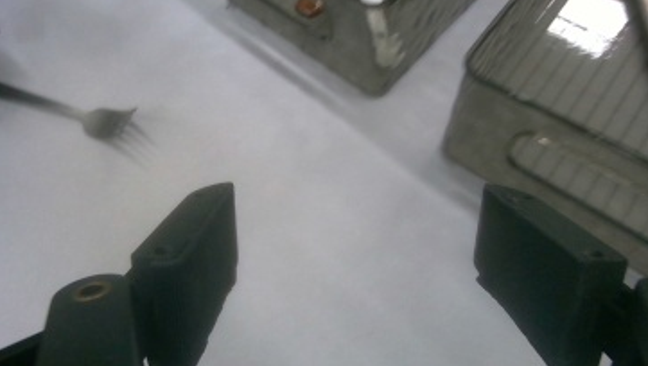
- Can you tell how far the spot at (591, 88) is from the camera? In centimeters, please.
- 23.8 centimeters.
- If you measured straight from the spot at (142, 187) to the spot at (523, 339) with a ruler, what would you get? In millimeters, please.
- 232 millimeters.
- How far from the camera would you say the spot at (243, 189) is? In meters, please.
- 0.238 meters.
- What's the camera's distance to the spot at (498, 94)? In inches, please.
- 6.3 inches.
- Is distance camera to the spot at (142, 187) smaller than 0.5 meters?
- Yes.
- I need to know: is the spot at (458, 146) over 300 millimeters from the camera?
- No.
